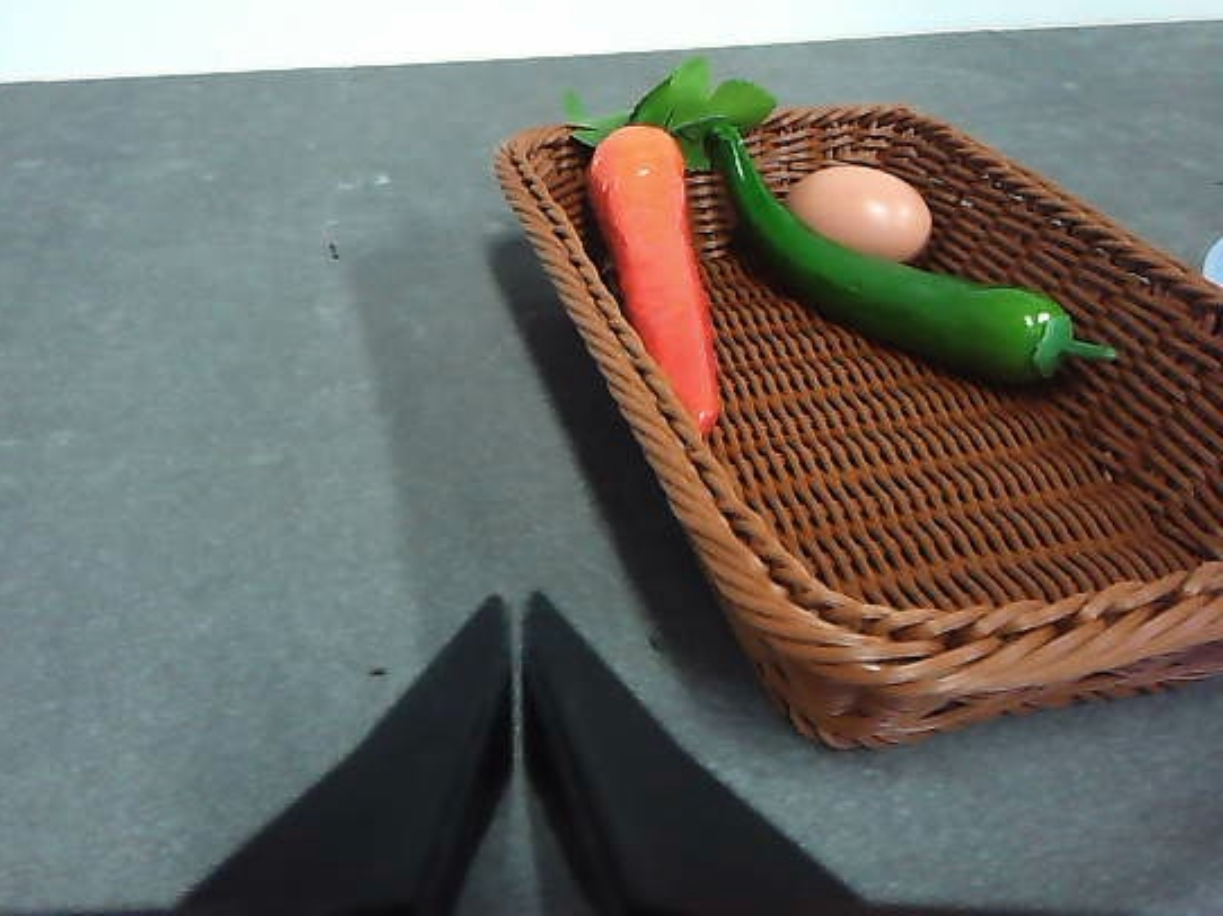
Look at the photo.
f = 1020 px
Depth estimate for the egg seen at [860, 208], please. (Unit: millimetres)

407

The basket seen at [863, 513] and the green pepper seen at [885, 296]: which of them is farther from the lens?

green pepper

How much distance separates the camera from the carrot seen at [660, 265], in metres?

0.359

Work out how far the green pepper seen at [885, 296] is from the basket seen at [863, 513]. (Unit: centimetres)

10.0

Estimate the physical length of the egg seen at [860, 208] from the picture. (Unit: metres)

0.054

